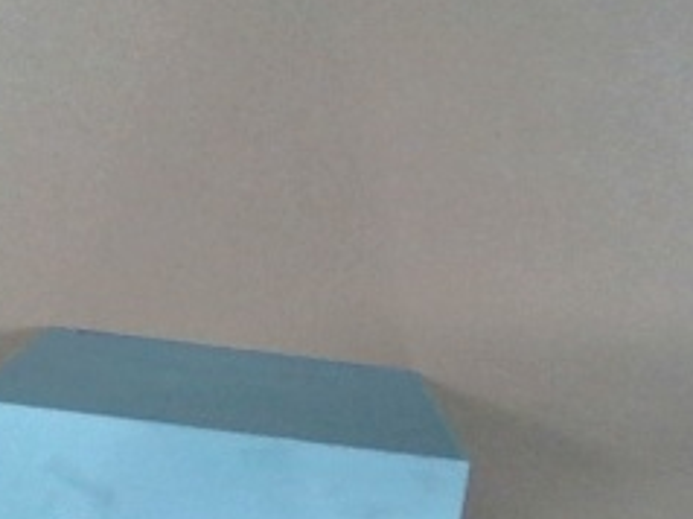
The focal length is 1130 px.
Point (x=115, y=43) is 0 centimeters above the table.
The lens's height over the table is 27 centimeters.
